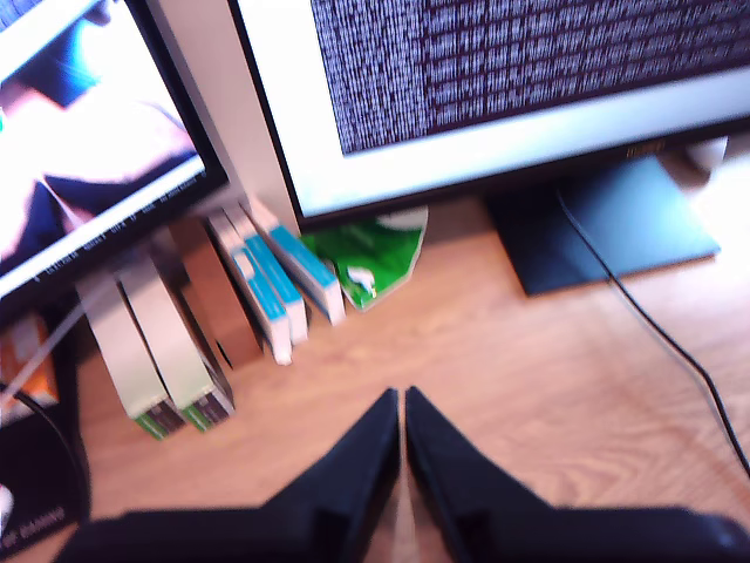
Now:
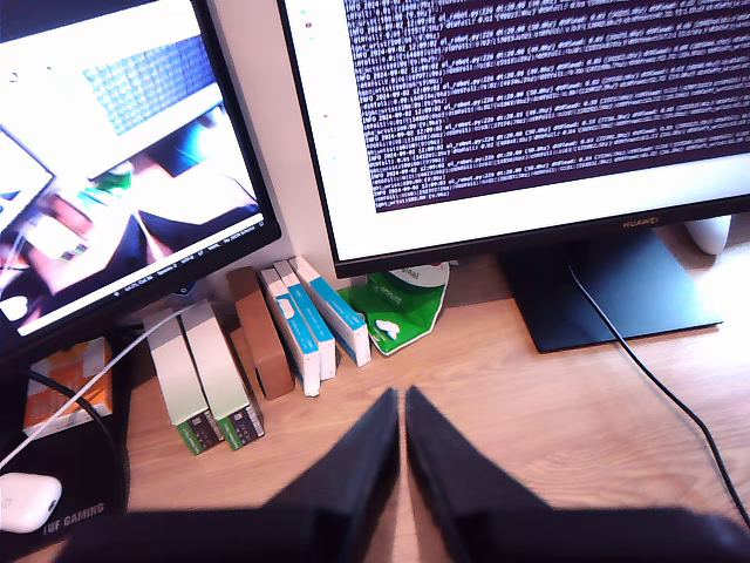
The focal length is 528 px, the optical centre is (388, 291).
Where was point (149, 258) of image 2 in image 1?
[67, 227]
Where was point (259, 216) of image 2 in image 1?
[198, 162]
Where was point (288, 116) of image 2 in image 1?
[220, 31]
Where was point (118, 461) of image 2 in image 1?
[73, 457]
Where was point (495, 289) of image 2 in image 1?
[476, 223]
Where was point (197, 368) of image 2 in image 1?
[149, 348]
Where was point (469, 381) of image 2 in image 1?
[455, 335]
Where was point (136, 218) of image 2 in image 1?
[43, 184]
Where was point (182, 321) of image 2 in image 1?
[124, 291]
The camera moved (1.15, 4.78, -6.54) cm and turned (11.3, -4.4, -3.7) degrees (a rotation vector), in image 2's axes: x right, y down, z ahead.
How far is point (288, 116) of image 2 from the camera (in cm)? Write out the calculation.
Match in image 1: (220, 31)
Lens distortion: small
Without the rotation = (220, 31) rotated by (-11.3, 4.4, 3.7) degrees = (286, 146)
Shift in y = 146 - 116 = 30 px
Pixels from centre = 146 - 291 = -145 px
Depth = (focal length · move down - pixels from centre · move ahead) / shift = (528 · 4.78 - (-145) · (-6.54)) / 30 = (2523.84 - 948.3) / 30 = 1575.54 / 30 = 52.5 cm
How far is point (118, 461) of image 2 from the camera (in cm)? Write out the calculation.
Match in image 1: (73, 457)
Lens distortion: small
Without the rotation = (73, 457) rotated by (-11.3, 4.4, 3.7) degrees = (89, 549)
Shift in y = 549 - 461 = 88 px
Pixels from centre = 549 - 291 = 258 px
Depth = (focal length · move down - pixels from centre · move ahead) / shift = (528 · 4.78 - 258 · (-6.54)) / 88 = (2523.84 - (-1687.32)) / 88 = 4211.16 / 88 = 47.9 cm
